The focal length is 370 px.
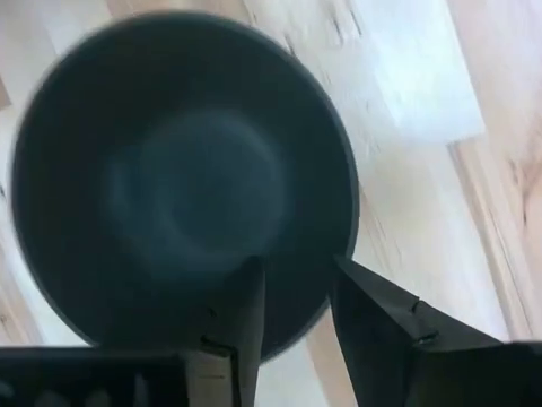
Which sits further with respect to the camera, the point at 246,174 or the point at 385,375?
the point at 246,174

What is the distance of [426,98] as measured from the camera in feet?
0.65

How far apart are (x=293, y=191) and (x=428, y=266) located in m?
0.09

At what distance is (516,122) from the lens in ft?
0.63

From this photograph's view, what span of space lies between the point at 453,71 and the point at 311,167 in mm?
91

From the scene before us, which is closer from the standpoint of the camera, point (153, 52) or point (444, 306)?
point (153, 52)

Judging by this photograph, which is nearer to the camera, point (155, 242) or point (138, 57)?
point (138, 57)

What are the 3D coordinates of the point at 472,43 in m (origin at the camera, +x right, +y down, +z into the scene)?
(0.104, -0.082, 0.191)

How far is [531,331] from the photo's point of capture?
205 mm

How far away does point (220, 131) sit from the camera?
19.9 centimetres

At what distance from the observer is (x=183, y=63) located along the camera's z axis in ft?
0.55

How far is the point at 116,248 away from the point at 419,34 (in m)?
0.19

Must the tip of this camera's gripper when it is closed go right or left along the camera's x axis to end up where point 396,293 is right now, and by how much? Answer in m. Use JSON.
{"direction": "right", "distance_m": 0.020}

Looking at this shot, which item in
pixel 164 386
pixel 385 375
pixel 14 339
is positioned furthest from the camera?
pixel 14 339

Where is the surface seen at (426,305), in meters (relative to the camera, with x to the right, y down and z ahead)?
(0.031, 0.020, 0.074)

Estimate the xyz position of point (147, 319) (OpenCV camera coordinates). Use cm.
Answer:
(-6.2, 5.8, 18.1)

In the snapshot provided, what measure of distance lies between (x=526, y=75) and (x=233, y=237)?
0.573 feet

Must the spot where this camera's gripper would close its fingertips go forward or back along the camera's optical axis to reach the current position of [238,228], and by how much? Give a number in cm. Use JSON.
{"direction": "forward", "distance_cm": 9.8}

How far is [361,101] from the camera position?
0.20 metres

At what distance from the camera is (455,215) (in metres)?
0.20

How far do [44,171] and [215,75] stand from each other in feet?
0.29

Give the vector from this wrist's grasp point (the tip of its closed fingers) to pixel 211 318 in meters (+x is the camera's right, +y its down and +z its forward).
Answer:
(-0.018, 0.002, -0.042)

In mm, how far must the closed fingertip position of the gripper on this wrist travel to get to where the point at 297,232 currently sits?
83

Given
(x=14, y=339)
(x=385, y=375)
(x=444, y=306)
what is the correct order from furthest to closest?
(x=14, y=339), (x=444, y=306), (x=385, y=375)

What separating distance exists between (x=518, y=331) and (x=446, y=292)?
44mm

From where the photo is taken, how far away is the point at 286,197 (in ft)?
0.65

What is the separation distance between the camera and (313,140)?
17.8 cm
